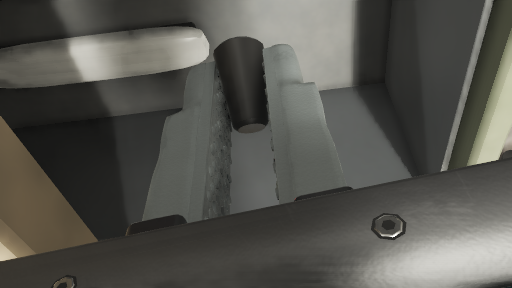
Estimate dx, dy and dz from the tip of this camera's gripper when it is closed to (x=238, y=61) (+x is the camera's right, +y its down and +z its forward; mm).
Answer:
(-2, -3, -14)

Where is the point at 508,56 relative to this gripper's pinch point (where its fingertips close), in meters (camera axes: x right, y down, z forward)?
(0.110, -0.013, 0.026)

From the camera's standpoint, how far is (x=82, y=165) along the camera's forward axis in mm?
360

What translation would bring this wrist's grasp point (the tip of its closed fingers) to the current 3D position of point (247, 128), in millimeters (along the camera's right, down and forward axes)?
(1, 18, -13)

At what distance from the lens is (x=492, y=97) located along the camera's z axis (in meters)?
0.194

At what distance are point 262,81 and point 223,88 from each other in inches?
0.52

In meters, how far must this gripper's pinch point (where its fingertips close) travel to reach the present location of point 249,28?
0.200

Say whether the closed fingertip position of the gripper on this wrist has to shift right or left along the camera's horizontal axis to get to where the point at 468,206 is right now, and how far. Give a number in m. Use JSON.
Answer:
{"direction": "right", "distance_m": 0.033}

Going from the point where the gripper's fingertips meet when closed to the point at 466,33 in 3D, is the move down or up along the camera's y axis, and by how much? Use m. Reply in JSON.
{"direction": "up", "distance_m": 0.029}

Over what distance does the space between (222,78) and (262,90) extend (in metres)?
0.014

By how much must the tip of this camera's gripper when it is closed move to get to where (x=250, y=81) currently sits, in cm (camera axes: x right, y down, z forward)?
(0.2, 0.3, -1.5)

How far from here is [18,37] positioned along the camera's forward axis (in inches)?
13.38

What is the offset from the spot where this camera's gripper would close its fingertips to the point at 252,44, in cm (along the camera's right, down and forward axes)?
(0.2, -0.9, -1.2)

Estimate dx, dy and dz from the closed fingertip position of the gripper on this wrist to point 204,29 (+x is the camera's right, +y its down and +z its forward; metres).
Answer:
(-0.038, -0.068, 0.187)

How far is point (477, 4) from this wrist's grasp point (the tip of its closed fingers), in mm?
113

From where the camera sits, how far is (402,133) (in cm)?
33.3

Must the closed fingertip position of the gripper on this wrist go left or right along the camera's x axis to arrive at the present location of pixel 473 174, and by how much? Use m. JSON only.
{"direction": "right", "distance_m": 0.036}

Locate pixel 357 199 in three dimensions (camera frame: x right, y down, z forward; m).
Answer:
(0.016, 0.009, 0.065)

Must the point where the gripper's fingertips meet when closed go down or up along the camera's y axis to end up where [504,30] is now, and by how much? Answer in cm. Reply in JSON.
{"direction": "up", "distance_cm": 2.4}

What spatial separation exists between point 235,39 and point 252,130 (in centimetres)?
3.0
